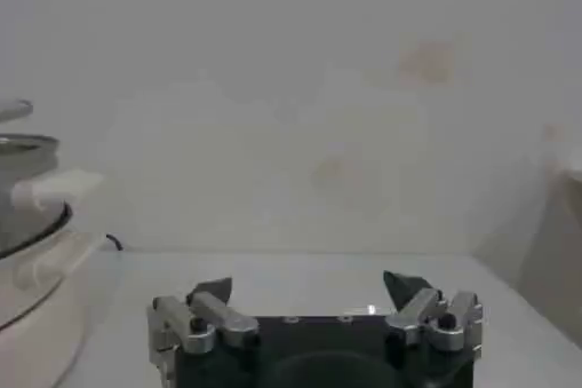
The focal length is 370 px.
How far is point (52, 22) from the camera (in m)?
0.549
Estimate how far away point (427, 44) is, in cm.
56.3
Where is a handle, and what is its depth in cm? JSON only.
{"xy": [54, 264], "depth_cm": 29.7}
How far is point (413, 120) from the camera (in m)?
0.594
